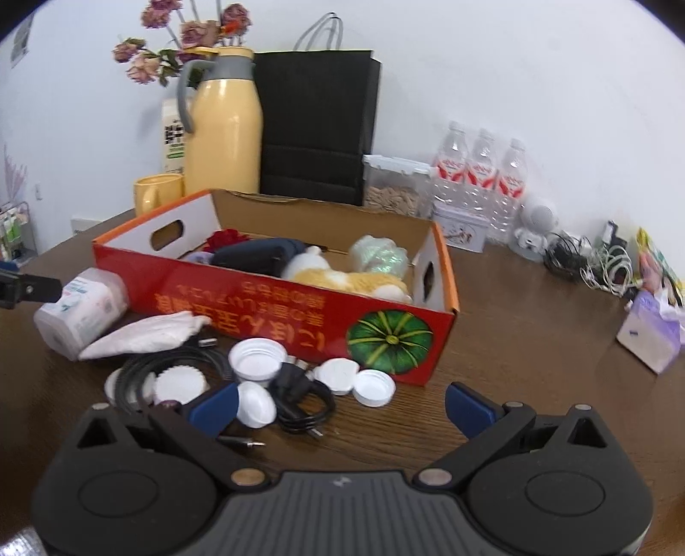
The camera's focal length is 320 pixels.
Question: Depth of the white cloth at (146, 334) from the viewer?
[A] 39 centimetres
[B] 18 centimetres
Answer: B

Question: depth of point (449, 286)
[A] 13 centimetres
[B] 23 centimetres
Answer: B

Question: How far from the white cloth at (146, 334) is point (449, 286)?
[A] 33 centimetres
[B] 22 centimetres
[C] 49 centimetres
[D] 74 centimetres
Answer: B

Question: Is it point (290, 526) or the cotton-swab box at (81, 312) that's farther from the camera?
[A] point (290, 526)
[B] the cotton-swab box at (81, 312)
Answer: B

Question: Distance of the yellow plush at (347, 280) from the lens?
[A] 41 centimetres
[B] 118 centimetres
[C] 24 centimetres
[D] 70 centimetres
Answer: C

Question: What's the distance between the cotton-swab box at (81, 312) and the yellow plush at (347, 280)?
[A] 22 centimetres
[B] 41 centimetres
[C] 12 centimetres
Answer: A

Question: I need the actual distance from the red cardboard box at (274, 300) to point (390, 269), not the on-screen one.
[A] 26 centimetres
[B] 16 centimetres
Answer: B

